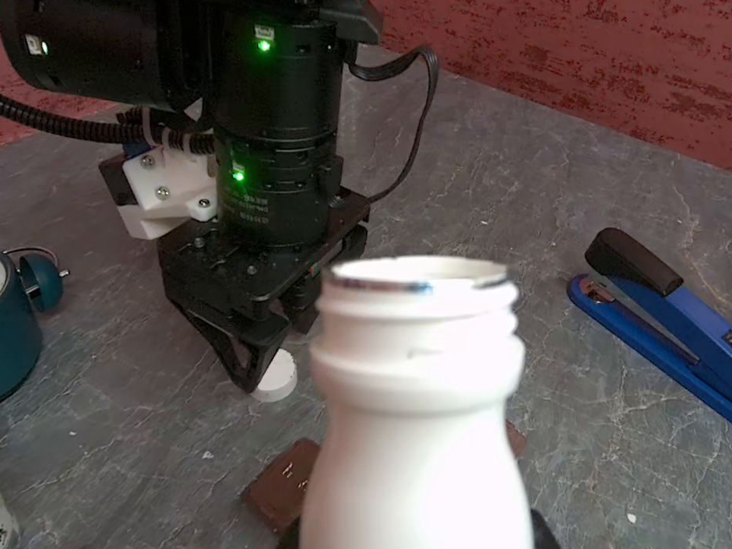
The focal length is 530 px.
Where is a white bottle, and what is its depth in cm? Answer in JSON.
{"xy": [417, 533], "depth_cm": 6.3}
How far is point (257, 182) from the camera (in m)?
0.23
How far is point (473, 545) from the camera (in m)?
0.07
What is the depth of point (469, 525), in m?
0.07
